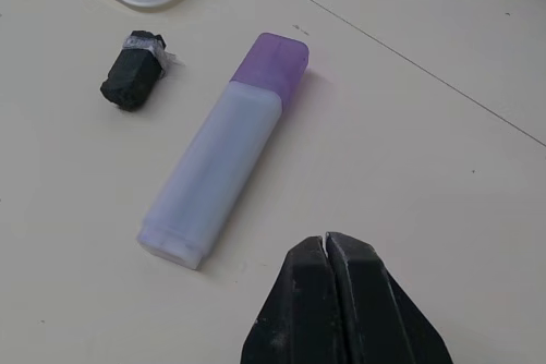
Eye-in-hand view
The distance between the lens and the lilac marker at pixel (184,221) is 6.1 in.
For the lilac marker at pixel (184,221), the width is 1.0 in.
